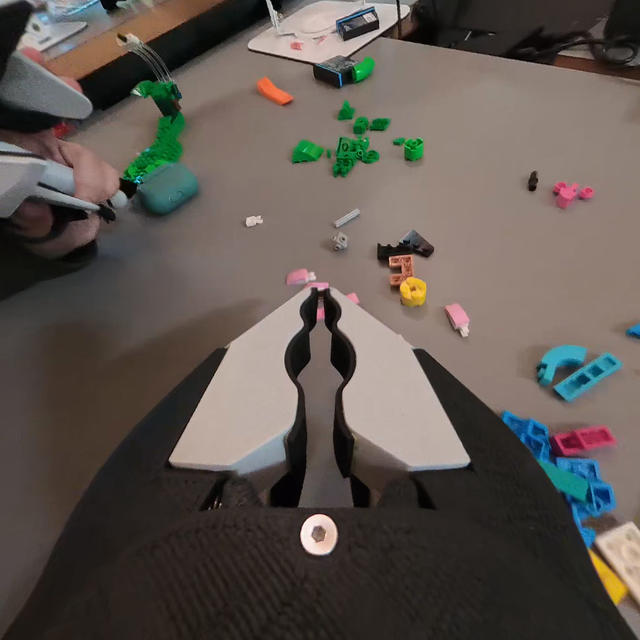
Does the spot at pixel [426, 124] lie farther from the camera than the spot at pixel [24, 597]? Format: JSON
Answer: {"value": true}
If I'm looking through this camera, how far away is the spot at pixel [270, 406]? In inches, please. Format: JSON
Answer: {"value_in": 3.1}
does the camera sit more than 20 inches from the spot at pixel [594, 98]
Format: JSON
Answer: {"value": false}
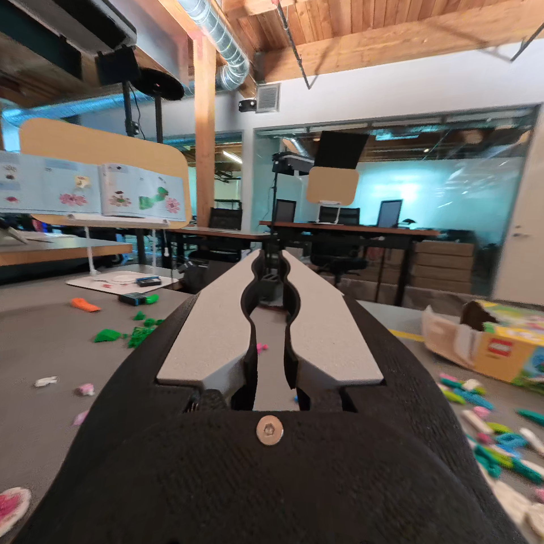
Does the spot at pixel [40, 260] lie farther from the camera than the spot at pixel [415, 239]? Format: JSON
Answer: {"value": false}
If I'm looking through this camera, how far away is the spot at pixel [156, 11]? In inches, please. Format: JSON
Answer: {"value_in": 89.6}
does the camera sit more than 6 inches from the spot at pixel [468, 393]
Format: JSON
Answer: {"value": true}
